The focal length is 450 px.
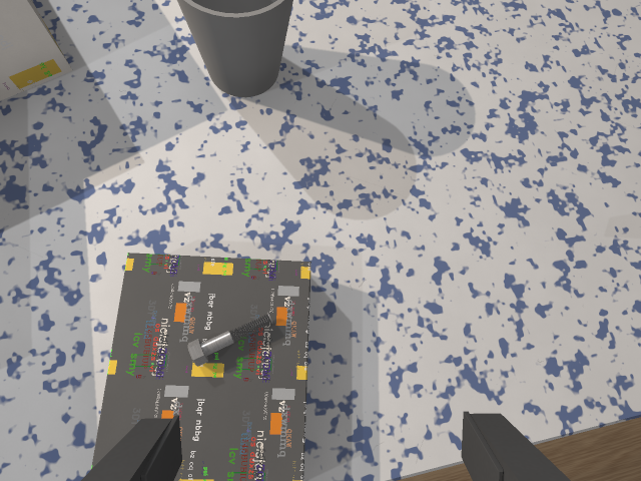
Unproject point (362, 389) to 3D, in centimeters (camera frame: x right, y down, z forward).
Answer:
(2.7, 9.8, 29.3)

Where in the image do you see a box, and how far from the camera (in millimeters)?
(237, 380), 257 millimeters

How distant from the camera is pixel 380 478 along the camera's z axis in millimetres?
277

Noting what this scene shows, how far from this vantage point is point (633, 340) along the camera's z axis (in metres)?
0.32

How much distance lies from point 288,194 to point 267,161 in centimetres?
3.1

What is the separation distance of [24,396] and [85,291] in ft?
0.23

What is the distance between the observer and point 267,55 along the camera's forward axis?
311 mm

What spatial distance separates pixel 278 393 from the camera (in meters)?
0.26

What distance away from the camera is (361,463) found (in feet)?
0.92

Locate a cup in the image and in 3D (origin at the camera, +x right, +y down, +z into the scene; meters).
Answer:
(239, 41), at (-0.051, -0.127, 0.284)

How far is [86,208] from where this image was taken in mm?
314

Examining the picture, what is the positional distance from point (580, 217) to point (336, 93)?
0.22 metres

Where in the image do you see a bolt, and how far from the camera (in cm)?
[224, 340], 25.3 cm

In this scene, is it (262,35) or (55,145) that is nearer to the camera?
(262,35)

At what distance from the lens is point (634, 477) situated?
111.5 centimetres

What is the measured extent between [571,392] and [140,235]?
316mm

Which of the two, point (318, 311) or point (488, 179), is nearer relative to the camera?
point (318, 311)

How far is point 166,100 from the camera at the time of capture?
1.138 feet

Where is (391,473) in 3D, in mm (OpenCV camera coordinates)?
(44, 146, 279)

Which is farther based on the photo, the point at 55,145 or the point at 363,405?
the point at 55,145
